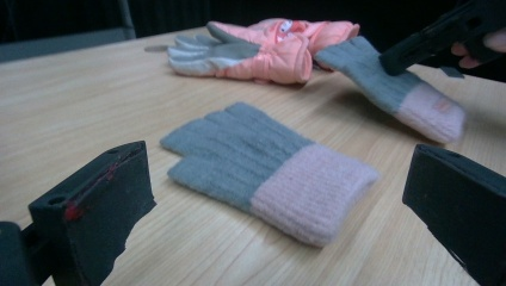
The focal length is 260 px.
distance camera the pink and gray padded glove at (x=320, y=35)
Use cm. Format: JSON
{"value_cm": 36.4}

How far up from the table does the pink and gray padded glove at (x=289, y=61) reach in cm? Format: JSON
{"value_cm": 5.0}

